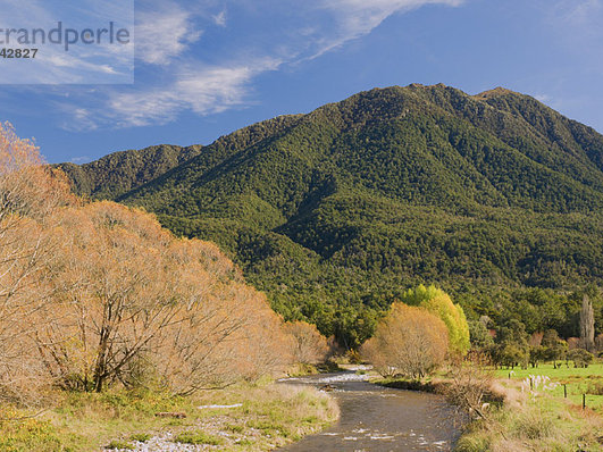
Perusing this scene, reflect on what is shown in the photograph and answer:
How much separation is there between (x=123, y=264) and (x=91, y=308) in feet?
11.2

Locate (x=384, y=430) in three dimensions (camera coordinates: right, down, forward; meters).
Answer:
(5.83, 14.43, 32.38)

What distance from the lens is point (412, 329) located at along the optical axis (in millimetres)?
65814

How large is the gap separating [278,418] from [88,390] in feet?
43.4

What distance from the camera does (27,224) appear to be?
22.8m

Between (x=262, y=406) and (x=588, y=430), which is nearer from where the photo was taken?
(x=588, y=430)

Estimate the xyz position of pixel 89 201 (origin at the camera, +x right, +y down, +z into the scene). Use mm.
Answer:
(-23302, -2668, 50617)

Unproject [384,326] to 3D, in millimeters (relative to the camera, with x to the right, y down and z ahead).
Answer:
(13799, 16751, 76634)

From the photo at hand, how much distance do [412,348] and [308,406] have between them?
3058 cm

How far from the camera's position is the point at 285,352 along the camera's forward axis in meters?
77.3

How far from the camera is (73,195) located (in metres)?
37.4

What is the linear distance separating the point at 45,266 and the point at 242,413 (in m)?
17.5

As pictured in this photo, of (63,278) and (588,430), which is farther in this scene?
(63,278)

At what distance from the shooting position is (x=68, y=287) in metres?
24.9

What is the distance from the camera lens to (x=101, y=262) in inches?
1155

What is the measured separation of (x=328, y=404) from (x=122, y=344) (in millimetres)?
19497

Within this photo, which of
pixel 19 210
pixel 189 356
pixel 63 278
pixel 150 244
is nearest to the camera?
pixel 19 210

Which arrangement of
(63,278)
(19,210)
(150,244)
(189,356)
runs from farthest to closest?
(150,244) > (189,356) > (63,278) > (19,210)

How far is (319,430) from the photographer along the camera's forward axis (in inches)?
1292

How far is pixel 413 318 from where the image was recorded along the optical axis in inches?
2653

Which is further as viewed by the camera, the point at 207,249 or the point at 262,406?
the point at 207,249

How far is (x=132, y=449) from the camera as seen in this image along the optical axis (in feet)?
74.3

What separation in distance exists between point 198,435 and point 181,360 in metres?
8.33
